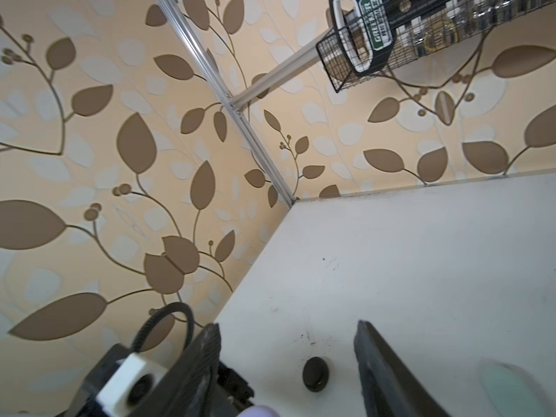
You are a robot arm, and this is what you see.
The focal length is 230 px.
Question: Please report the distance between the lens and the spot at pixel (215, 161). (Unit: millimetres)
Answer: about 806mm

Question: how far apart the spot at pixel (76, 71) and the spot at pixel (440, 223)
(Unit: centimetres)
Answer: about 91.1cm

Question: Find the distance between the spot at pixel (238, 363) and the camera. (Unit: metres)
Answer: about 0.540m

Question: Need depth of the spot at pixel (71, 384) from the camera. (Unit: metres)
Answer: about 0.548m

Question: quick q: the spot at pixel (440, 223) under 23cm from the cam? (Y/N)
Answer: N

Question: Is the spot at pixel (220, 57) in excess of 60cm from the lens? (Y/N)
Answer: Y

